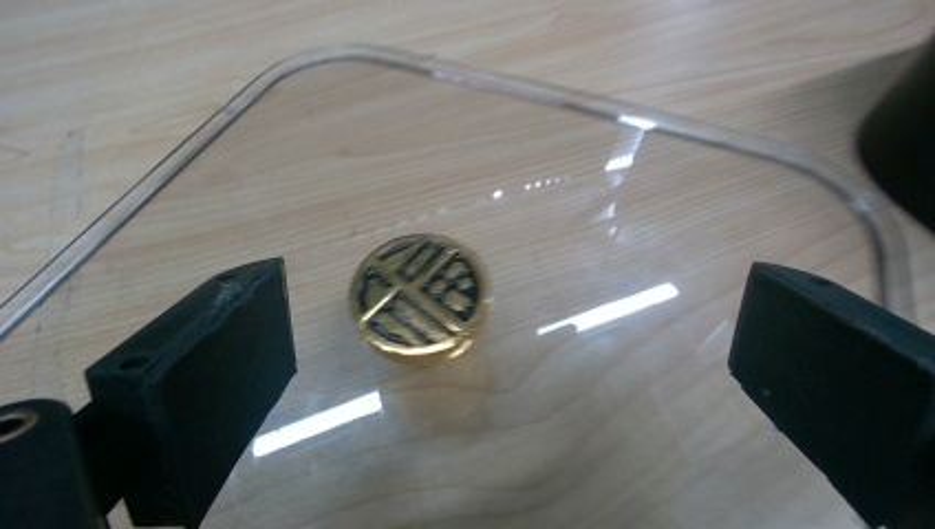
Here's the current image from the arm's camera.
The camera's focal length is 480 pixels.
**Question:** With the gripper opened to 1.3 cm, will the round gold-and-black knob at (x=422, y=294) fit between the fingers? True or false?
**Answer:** false

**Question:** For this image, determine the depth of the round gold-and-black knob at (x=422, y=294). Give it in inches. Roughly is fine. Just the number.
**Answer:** 4

